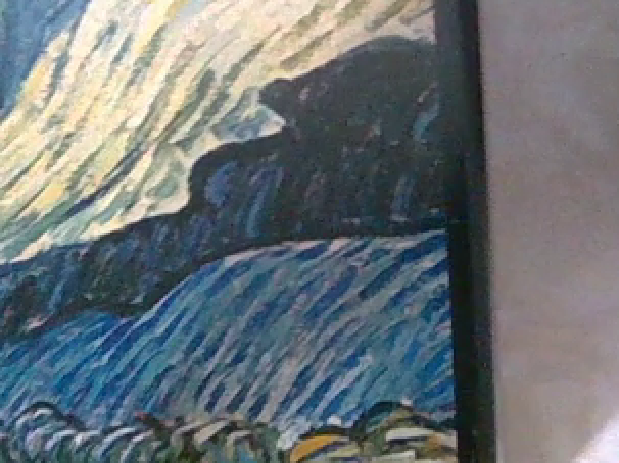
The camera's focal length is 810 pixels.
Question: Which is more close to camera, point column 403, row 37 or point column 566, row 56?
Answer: point column 403, row 37

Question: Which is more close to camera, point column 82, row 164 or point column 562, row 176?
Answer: point column 82, row 164

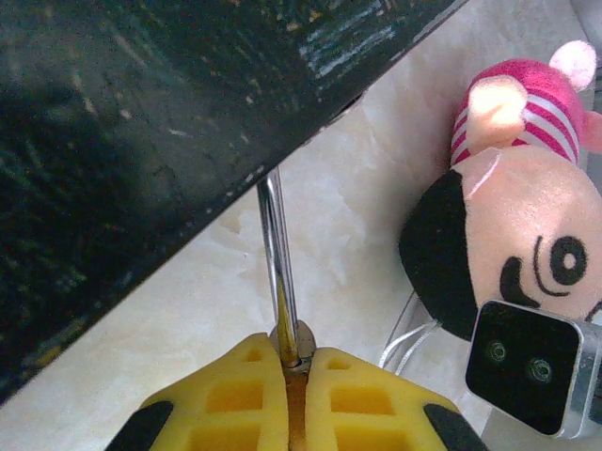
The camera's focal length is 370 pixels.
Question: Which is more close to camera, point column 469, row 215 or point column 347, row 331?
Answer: point column 469, row 215

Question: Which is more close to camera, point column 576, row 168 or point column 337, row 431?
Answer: point column 337, row 431

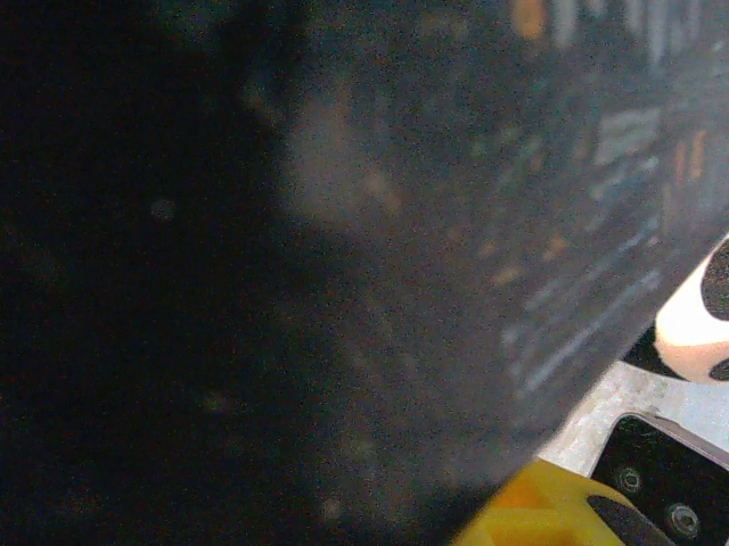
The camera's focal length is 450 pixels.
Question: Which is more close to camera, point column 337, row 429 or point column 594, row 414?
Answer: point column 337, row 429

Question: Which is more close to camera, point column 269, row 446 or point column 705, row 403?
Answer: point column 269, row 446

